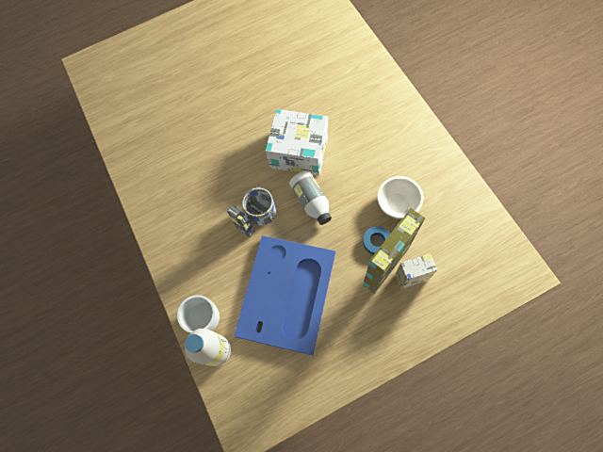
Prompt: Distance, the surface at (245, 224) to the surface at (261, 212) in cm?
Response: 9.6

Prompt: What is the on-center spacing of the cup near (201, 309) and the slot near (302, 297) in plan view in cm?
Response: 21.0

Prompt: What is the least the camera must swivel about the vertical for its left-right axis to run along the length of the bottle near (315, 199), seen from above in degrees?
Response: 61

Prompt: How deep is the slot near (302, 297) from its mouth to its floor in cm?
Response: 1.3

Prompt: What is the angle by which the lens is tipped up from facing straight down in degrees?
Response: 20

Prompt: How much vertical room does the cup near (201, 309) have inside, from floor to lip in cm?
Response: 5.2

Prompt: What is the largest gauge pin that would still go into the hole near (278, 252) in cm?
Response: 3.5

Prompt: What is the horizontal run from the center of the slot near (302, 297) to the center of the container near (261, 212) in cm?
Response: 21.7

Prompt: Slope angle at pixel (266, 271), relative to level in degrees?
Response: 1

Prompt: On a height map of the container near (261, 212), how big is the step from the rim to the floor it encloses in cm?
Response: 6.0

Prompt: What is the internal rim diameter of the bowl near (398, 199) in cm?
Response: 8.7

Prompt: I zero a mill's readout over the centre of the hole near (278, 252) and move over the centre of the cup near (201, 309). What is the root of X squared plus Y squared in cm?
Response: 20.5

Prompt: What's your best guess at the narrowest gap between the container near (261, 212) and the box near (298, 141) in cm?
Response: 7.9

